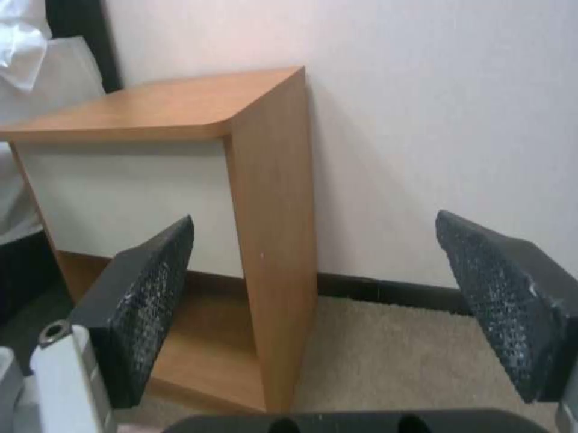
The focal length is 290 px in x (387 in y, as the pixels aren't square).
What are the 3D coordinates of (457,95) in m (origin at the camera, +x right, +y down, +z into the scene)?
(0.317, -0.170, 0.547)

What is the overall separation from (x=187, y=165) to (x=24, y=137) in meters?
0.261

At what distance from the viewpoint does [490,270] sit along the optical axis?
0.302ft

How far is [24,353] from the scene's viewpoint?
1.984ft

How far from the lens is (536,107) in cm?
51.6

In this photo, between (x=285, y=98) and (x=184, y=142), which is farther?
(x=285, y=98)

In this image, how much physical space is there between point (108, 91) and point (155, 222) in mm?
456

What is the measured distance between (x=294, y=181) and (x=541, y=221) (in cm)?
50.2

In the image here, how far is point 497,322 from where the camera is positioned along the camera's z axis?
3.50 inches

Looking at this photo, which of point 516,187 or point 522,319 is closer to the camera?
point 522,319

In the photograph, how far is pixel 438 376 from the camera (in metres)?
0.592

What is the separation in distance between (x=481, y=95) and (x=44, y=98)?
820mm

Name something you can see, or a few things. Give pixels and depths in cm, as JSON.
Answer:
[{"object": "table", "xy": [271, 241], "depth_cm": 45.6}]

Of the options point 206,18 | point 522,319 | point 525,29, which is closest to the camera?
point 522,319

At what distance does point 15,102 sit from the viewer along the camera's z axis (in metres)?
0.508

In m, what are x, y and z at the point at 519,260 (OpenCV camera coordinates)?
(0.067, 0.010, 0.084)

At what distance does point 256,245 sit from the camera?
1.328ft

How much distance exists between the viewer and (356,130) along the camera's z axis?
62.3 cm
